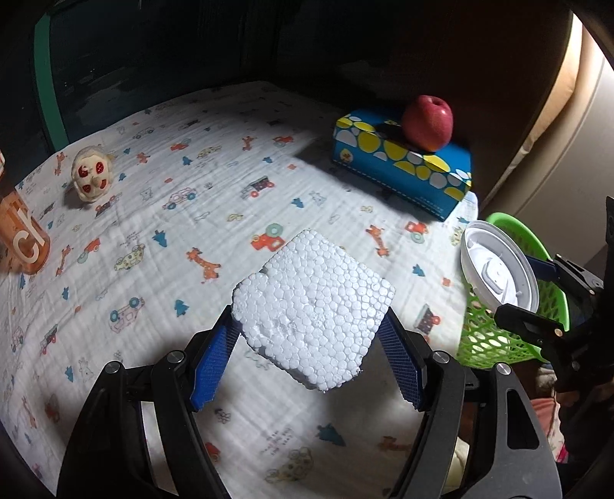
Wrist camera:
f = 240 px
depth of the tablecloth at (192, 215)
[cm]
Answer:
28.0
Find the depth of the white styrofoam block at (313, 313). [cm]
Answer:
9.7
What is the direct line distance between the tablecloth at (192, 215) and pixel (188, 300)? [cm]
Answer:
11.8
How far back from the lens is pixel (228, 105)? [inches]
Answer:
19.4
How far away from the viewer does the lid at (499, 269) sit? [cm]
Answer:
14.7
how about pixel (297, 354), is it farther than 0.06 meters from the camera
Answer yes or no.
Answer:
yes
